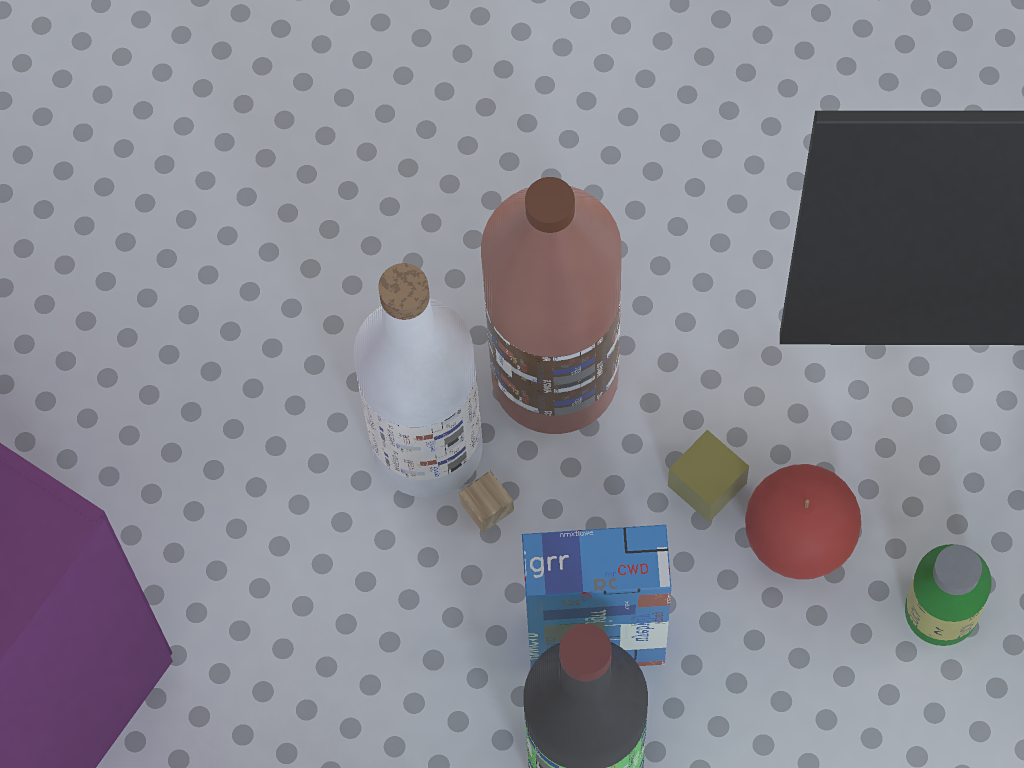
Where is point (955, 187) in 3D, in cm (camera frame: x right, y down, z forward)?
(25.7, -11.4, 186.3)

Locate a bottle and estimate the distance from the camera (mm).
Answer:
(947, 594), 2071 mm

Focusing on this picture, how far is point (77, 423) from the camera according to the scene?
221.7 cm

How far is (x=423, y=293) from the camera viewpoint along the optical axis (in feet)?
6.301

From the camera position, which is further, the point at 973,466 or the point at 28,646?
the point at 973,466

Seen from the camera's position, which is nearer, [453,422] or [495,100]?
[453,422]

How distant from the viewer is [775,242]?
2250mm

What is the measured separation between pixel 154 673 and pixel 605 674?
397mm

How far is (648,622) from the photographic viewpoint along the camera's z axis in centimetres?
204.6

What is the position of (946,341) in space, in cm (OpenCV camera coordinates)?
(28.5, -2.8, 210.6)

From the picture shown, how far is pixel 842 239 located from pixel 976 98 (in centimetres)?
38.4

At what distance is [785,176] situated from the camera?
7.436 feet

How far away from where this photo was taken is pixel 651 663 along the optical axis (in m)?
2.145

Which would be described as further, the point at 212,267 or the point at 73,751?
the point at 212,267

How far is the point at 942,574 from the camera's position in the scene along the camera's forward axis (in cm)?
206.0

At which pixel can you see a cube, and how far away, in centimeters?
(486, 501), 216.4 centimeters

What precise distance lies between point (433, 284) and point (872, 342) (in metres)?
0.324

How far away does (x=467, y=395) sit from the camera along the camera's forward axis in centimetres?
205.4

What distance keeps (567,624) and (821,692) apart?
0.207 metres
